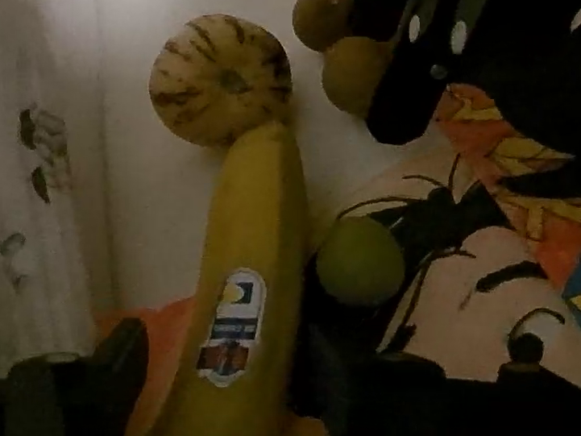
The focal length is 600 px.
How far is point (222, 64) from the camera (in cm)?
20.7
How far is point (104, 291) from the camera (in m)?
0.223
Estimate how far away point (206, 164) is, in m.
0.240
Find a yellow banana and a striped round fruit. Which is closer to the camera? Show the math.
Yellow banana: at (214, 433), depth ≈ 14.1 cm
Striped round fruit: at (218, 80), depth ≈ 20.8 cm
Depths: 14.1 < 20.8
Closer: yellow banana
